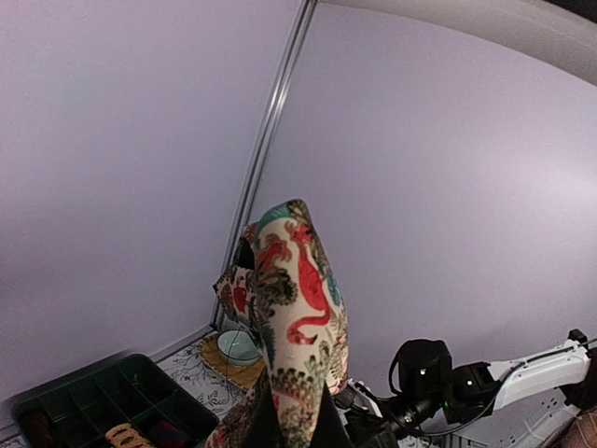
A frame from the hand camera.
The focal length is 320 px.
The z-distance from the camera to the spot at <306, 350> is 7 cm.
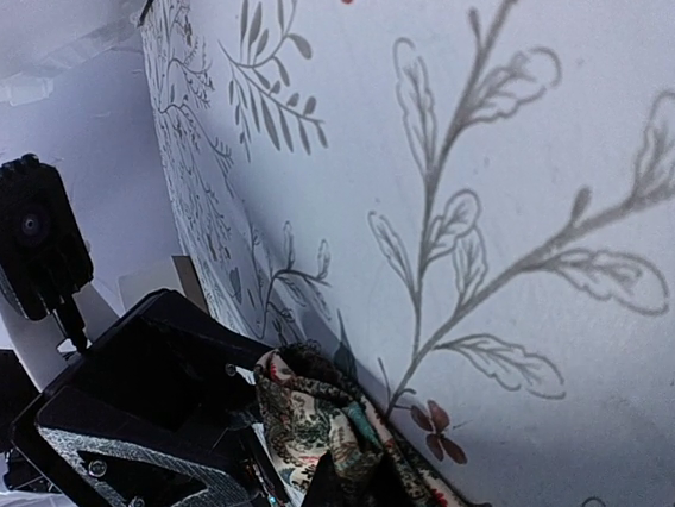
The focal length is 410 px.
The z-distance from the camera to the spot at <405, 480> is 7 cm.
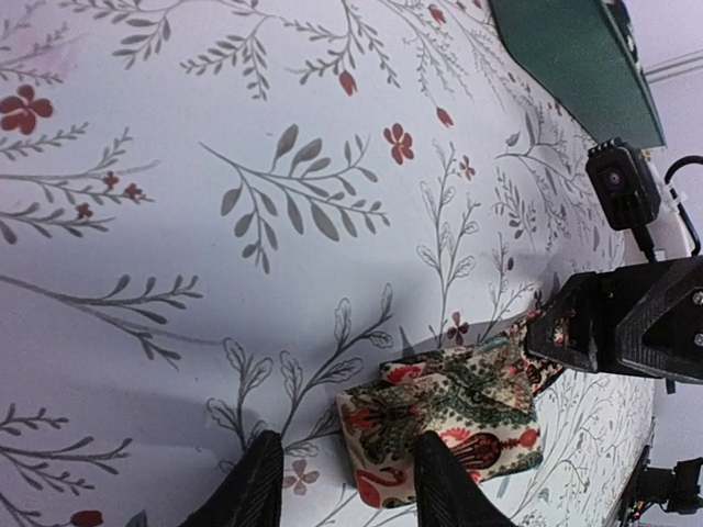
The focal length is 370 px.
The z-distance from the camera to the spot at <53, 430> is 6 cm.
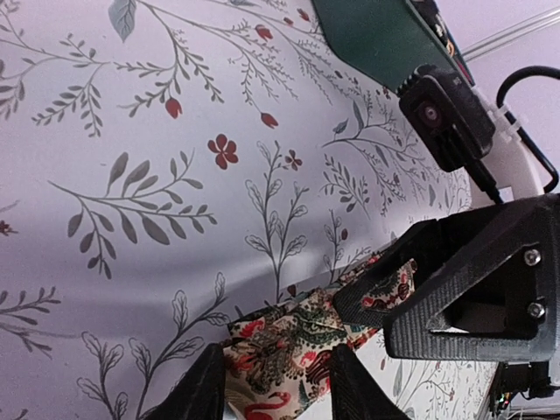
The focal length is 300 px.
The z-distance from the camera to the spot at <396, 125> is 29 cm.
